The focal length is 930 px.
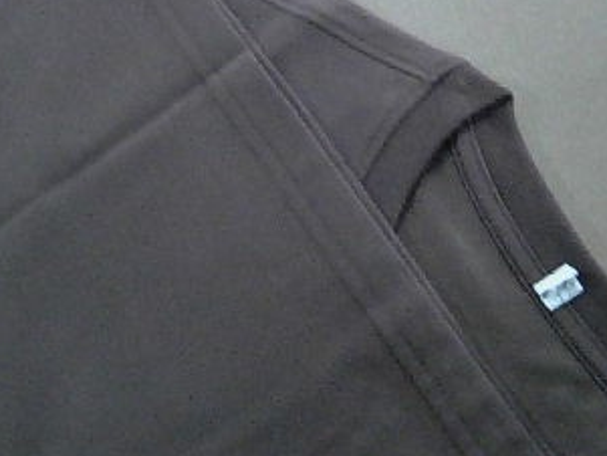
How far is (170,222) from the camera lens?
1.071 ft

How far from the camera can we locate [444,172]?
314 mm

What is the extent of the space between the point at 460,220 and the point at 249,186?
0.242 ft

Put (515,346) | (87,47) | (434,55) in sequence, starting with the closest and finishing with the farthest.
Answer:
1. (515,346)
2. (434,55)
3. (87,47)

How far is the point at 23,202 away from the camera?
13.28 inches

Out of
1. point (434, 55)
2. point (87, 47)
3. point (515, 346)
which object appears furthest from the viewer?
point (87, 47)

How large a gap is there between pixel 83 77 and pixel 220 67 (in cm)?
5.2

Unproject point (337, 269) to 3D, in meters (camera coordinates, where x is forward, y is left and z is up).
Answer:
(0.313, -0.011, -0.014)

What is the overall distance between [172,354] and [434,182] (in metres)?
0.105

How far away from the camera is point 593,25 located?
1.041 ft

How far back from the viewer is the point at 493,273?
304mm

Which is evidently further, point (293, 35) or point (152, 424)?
point (293, 35)

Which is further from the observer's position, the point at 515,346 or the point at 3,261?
the point at 3,261

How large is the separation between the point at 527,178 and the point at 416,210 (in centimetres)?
3.8

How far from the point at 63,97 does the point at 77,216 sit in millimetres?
46

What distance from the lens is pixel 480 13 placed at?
0.325 m

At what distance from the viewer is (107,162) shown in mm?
335

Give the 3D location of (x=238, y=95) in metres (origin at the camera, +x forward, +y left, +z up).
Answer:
(0.332, 0.023, 0.047)

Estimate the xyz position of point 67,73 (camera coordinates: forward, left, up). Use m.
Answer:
(0.345, 0.088, 0.058)

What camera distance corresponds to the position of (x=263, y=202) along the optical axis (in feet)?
1.058

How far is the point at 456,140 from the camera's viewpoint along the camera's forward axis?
1.036ft

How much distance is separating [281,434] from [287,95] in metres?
0.116

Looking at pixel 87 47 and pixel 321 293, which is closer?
pixel 321 293
